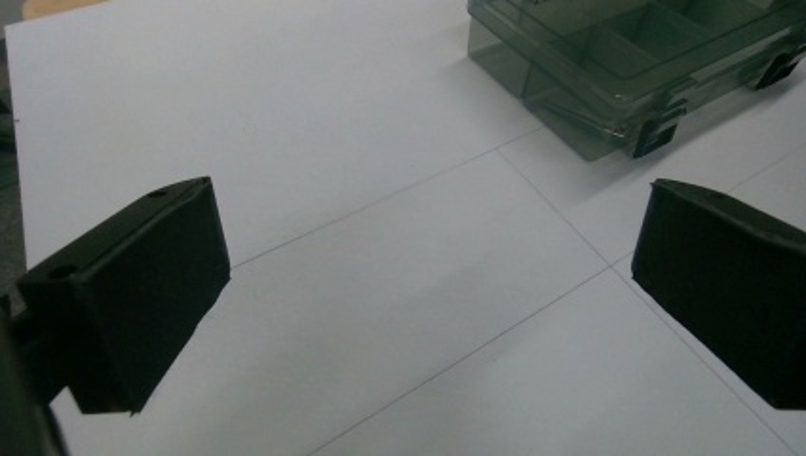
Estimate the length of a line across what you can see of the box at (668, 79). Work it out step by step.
Physical size: about 18.3 cm
Edges: (498, 79), (776, 79)
Size in pixels = 776 - 498 = 278 px
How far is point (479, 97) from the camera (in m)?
0.28
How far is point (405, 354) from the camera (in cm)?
18.1
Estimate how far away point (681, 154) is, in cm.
24.7
